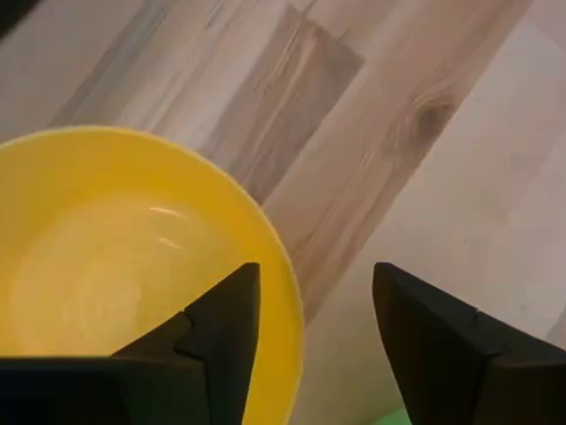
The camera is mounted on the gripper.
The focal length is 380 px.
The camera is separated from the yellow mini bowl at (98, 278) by 0.144 m.
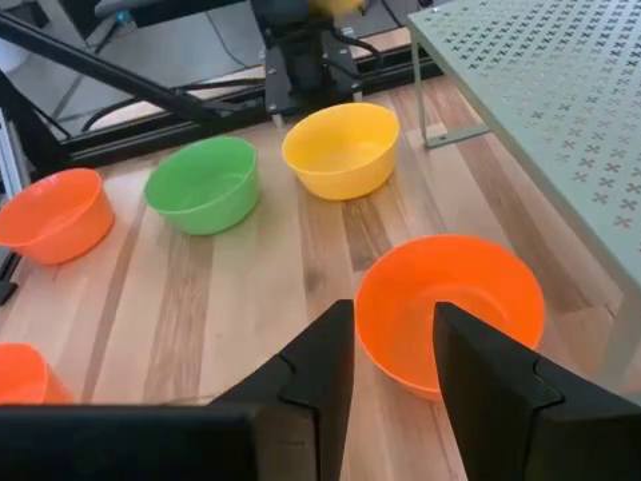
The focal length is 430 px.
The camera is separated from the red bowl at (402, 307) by 0.324 m.
